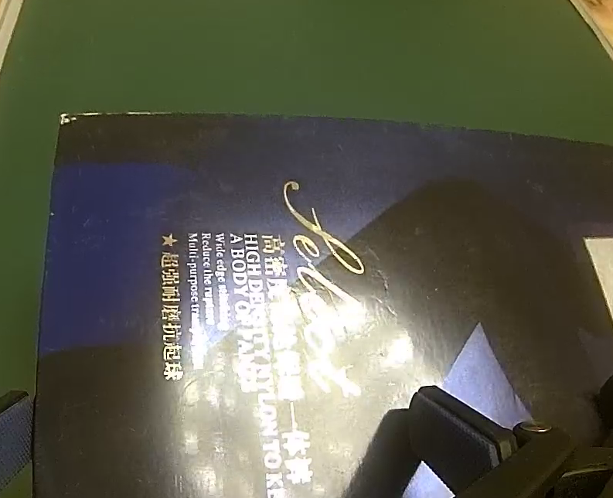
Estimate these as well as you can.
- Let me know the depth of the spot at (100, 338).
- Around 0.134 m
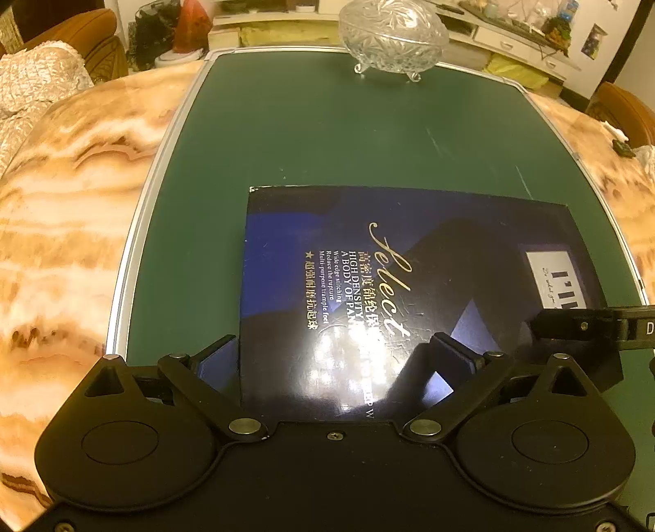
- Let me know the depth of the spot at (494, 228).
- Around 0.187 m
